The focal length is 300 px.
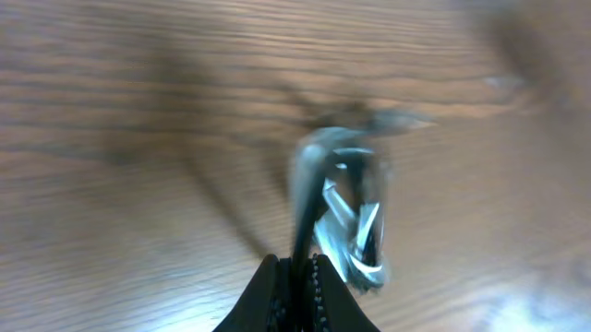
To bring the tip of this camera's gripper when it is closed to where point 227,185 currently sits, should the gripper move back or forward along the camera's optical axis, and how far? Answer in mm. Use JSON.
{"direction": "forward", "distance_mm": 112}

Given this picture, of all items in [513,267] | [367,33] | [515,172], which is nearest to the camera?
[367,33]

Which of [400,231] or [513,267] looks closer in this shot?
[400,231]

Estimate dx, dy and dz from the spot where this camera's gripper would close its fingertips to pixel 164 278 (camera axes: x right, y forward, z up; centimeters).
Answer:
(-8.0, 8.7, -3.5)

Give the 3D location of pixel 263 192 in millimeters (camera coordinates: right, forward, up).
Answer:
(-25, 217, -19)

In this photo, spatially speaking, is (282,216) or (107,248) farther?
(282,216)

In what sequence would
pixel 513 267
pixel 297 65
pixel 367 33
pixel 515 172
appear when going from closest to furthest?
pixel 297 65 → pixel 367 33 → pixel 513 267 → pixel 515 172

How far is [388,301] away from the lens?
0.794 ft

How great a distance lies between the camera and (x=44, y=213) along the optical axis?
0.541ft

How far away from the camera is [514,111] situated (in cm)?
36.0

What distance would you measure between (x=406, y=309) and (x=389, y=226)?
0.228 feet

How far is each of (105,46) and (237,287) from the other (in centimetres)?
18.0

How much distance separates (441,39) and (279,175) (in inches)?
9.91

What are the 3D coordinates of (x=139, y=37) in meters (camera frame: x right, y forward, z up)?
(-0.108, 0.203, 0.088)

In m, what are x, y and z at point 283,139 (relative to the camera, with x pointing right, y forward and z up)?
(-0.011, 0.231, 0.021)

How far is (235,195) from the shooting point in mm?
209

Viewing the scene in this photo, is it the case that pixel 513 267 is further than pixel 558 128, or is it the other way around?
pixel 558 128

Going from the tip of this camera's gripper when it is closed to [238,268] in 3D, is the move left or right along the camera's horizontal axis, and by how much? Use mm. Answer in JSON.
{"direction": "left", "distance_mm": 39}

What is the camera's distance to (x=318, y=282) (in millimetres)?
78

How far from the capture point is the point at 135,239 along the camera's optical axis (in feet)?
0.59

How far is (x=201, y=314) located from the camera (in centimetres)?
18.7

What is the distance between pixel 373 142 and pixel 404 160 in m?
0.04

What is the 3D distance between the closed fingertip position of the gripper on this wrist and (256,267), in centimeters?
11.9

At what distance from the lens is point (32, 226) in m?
0.16

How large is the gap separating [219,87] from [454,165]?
23.8cm

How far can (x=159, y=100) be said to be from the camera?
0.20 meters

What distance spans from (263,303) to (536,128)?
0.44 meters
